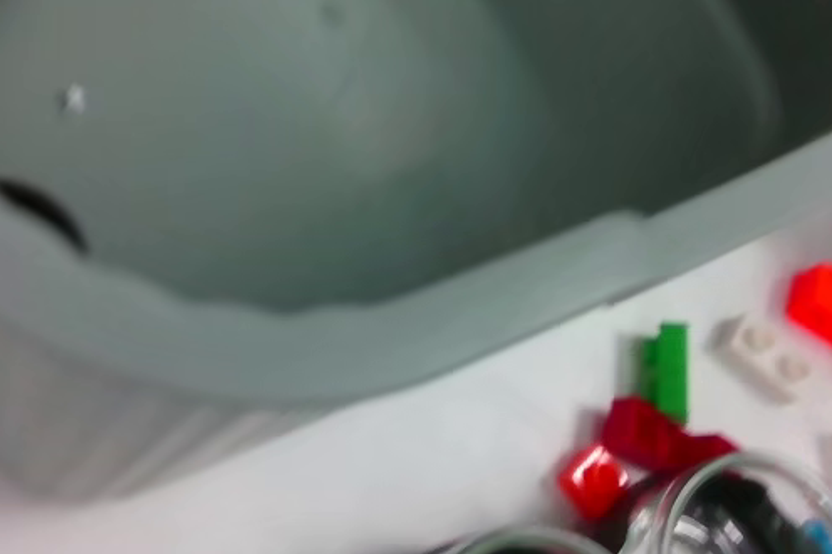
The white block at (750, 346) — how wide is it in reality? 2.0 centimeters
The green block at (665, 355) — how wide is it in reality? 1.5 centimeters
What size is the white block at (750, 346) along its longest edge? 3.5 centimeters
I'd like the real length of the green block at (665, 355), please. 3.0 centimeters
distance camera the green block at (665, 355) 34.2 centimeters
